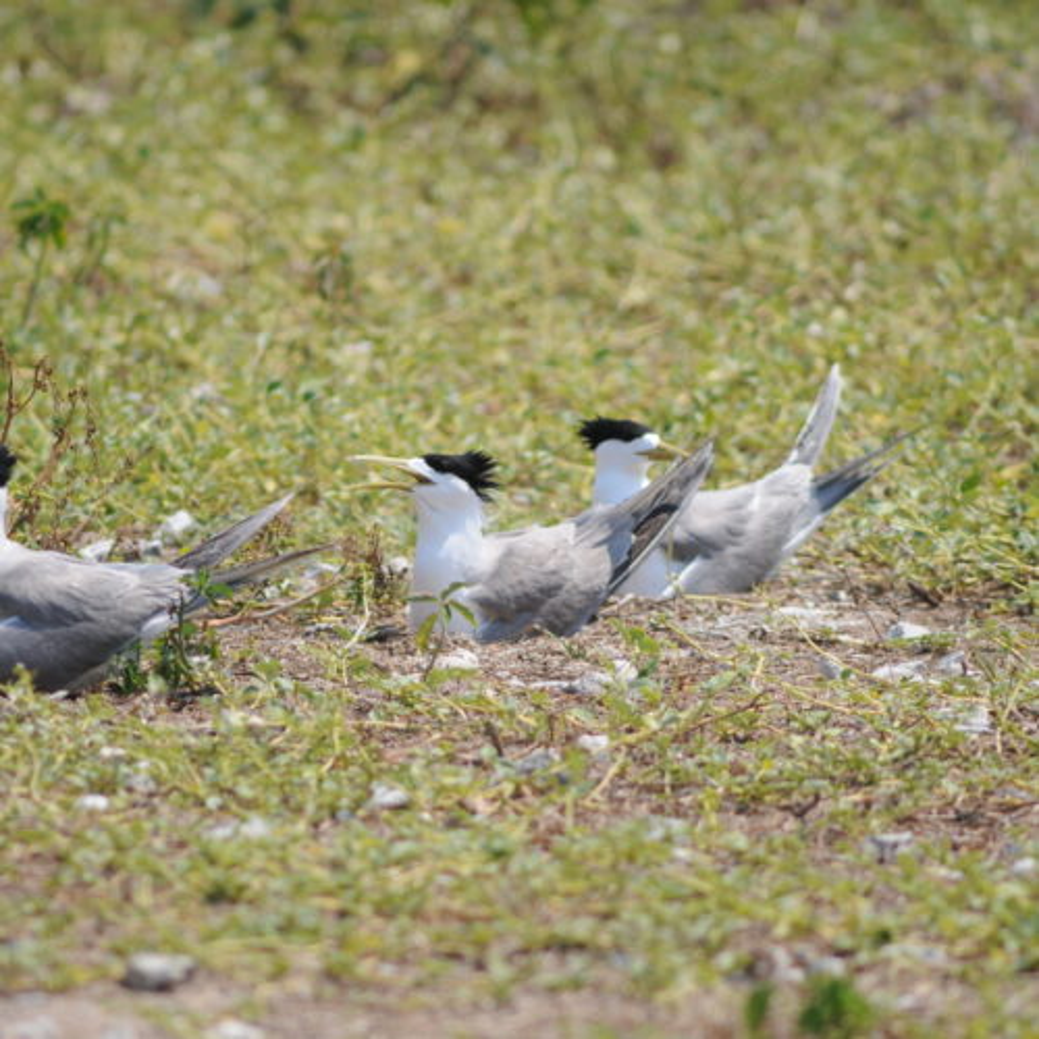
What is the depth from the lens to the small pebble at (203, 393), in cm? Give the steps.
Edge pixels: (187, 396), (219, 389)
Physical size across the view ~ 12.2 cm
Size in pixels = sqrt((219 - 187)**2 + (396 - 389)**2) = 33 px
Focal length ~ 3680 px
Distance = focal length * physical size / size in pixels = 3680 * 12.2 / 33 = 1360.5 cm
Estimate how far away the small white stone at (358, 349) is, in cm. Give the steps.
Edge pixels: (339, 350), (374, 347)
Physical size across the view ~ 14.2 cm
Size in pixels = sqrt((374 - 339)**2 + (350 - 347)**2) = 35 px
Distance = focal length * physical size / size in pixels = 3680 * 14.2 / 35 = 1493.0 cm
